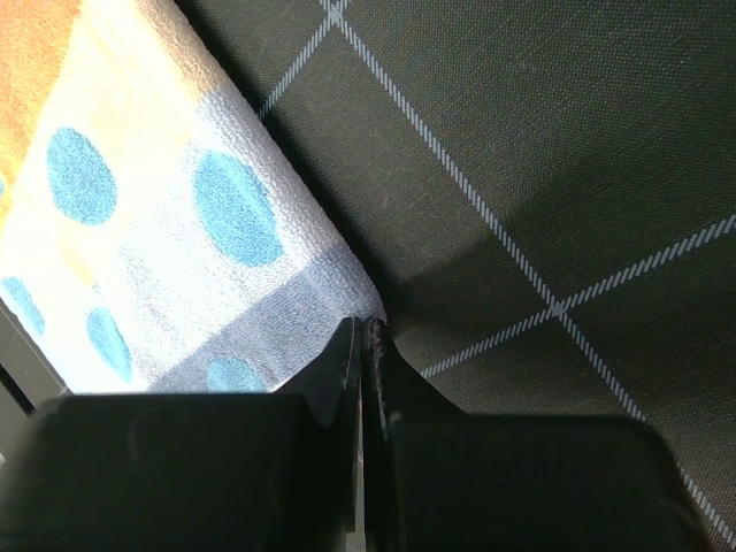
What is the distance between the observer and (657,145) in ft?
0.336

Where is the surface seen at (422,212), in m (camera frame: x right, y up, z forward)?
(0.016, 0.019, 0.136)

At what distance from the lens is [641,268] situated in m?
0.113

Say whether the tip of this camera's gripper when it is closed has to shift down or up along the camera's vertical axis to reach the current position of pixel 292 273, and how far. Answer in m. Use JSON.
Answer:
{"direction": "up", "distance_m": 0.019}

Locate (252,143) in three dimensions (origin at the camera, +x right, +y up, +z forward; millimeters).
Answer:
(-38, 43, 147)

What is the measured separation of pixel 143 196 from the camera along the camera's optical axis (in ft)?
0.604

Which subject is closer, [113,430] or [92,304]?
[113,430]

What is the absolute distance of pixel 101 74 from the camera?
16.8 centimetres

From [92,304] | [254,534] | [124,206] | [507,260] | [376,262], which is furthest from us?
[92,304]

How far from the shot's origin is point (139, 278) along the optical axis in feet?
0.675

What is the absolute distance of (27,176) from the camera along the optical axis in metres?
0.217

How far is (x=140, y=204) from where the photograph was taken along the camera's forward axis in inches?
7.35

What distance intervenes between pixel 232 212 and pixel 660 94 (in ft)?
0.429

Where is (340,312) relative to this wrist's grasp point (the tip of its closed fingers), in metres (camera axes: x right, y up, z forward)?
(-0.007, 0.005, 0.006)

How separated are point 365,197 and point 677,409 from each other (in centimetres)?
10.8

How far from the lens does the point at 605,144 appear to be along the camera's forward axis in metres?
0.107

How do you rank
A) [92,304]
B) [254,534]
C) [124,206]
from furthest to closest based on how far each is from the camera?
[92,304] > [124,206] > [254,534]

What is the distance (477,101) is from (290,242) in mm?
74

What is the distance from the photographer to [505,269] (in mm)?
130

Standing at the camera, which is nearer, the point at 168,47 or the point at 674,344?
the point at 674,344

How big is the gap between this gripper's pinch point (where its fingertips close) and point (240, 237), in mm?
57

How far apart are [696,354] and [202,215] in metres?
0.163

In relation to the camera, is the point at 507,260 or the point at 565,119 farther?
the point at 507,260

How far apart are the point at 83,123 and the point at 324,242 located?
0.121 m

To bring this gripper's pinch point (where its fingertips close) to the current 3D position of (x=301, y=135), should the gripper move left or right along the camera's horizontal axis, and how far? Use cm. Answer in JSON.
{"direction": "left", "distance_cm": 1.9}

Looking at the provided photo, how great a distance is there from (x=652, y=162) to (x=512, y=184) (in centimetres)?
3.2

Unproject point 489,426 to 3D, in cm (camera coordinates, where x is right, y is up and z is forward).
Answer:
(0.9, -1.1, 3.3)
